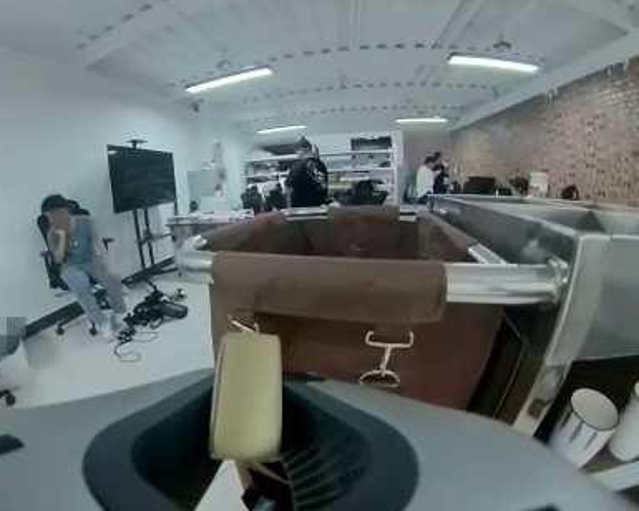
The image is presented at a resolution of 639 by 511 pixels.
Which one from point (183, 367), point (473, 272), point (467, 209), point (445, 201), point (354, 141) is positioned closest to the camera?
point (473, 272)

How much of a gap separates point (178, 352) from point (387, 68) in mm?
4327

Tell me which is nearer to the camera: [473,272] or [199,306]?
[473,272]

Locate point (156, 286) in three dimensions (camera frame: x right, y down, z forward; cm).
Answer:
(-205.1, 42.1, 272.6)

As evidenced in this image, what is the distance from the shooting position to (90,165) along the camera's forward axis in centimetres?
199.0

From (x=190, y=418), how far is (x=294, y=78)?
4299 mm

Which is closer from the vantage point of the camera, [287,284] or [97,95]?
[287,284]

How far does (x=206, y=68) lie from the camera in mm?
2726

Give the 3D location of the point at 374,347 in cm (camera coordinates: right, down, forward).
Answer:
(4.4, 7.2, 19.5)

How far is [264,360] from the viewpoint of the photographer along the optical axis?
0.290ft

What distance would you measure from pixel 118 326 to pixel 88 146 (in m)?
2.14

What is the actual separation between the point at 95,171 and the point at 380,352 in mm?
3401

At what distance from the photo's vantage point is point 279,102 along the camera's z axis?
13.148 feet

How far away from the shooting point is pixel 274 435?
7.7cm

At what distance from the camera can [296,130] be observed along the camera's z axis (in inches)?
178.54

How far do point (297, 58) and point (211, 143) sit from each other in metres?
2.24

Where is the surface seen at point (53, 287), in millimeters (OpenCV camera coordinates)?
(-2584, 369, 1585)

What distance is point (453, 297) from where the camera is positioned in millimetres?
150

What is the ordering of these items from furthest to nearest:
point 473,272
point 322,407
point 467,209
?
point 467,209 > point 473,272 > point 322,407

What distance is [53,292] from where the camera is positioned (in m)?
1.65

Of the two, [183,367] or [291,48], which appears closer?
[183,367]

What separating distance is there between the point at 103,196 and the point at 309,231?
10.088ft

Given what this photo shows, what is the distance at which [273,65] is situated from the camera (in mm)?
2924
